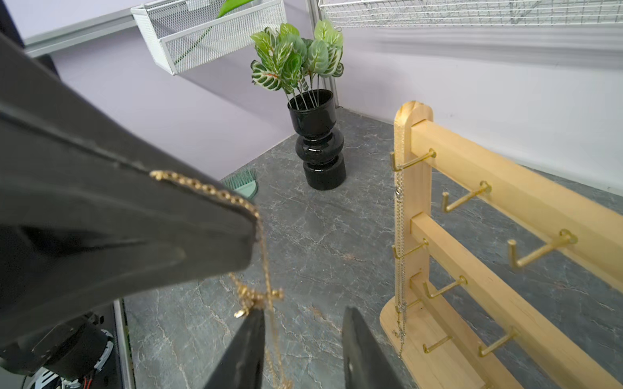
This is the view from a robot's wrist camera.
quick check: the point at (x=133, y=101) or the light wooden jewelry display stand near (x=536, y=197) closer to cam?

The light wooden jewelry display stand near (x=536, y=197).

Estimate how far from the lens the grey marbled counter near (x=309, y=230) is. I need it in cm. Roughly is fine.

51 centimeters.

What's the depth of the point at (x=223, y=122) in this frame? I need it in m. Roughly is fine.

0.68 meters.

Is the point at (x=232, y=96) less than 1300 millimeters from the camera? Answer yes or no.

Yes.

